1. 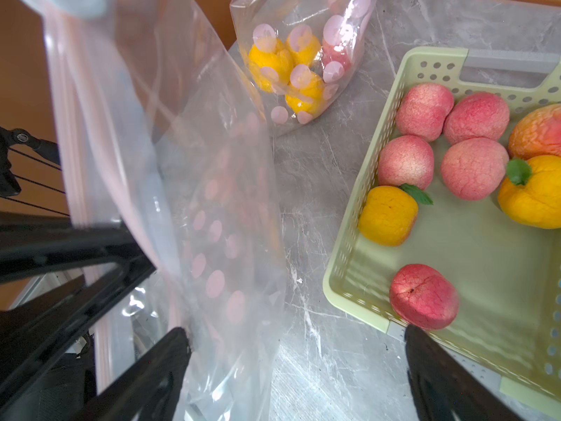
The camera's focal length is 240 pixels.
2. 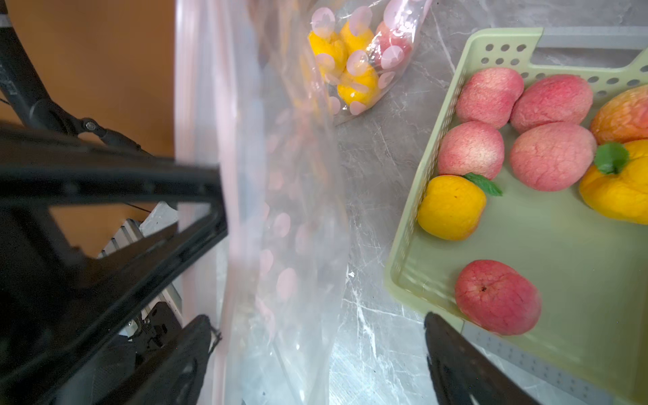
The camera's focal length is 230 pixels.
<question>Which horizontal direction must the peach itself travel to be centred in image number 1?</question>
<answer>left</answer>
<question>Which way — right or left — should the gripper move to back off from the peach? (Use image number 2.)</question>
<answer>left</answer>
